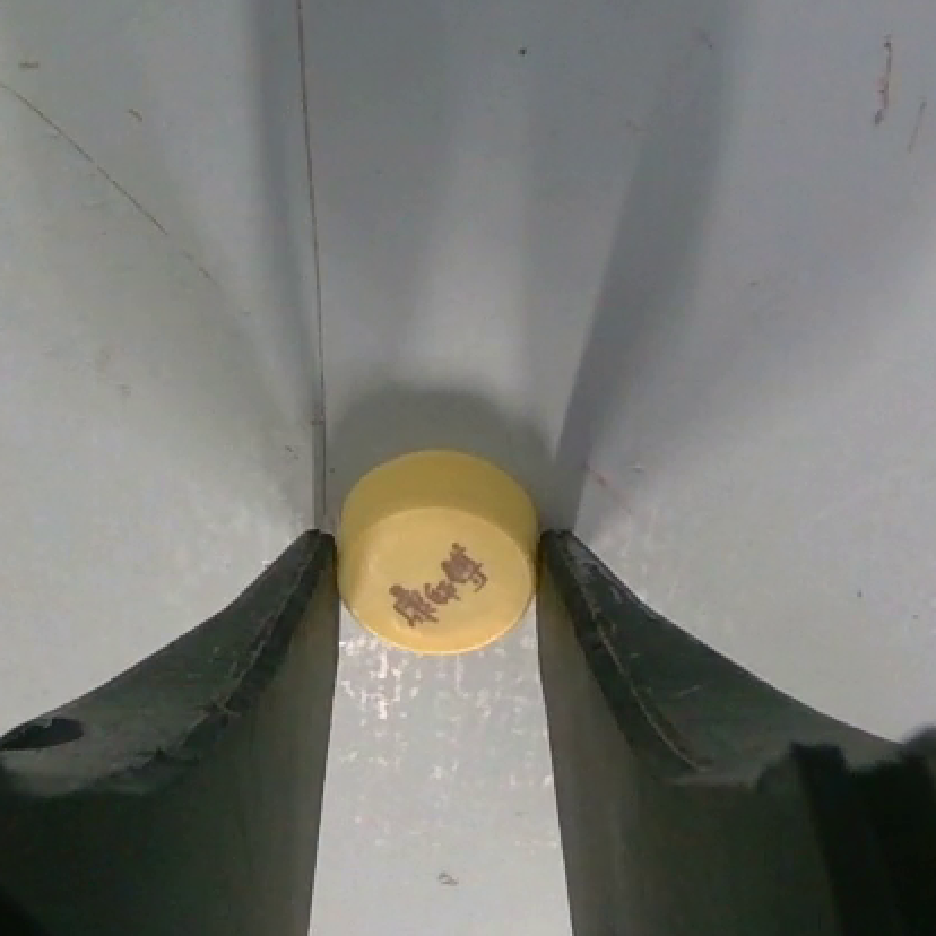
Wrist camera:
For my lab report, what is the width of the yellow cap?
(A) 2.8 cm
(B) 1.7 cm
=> A
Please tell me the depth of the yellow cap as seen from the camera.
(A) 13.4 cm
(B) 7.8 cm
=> A
